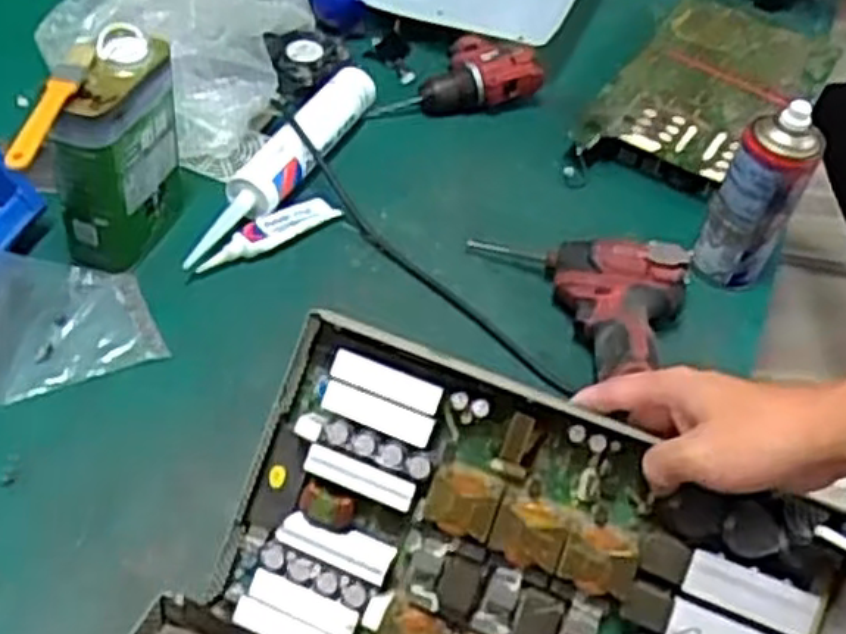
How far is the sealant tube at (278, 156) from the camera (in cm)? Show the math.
Edge pixels: (182, 266), (371, 77)
Actual size ≈ 26.0 cm
Size in the image = √((371 − 182)² + (266 − 77)²) = 267 px
Focal length ≈ 970 px
Depth = focal length × actual size / size in the image = 970 × 26.0 / 267 = 94.5 cm
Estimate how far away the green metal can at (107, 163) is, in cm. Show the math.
Edge pixels: (104, 30), (126, 271)
Actual size ≈ 20.6 cm
Size in the image = √((126 − 104)² + (271 − 30)²) = 242 px
Depth = focal length × actual size / size in the image = 970 × 20.6 / 242 = 82.6 cm
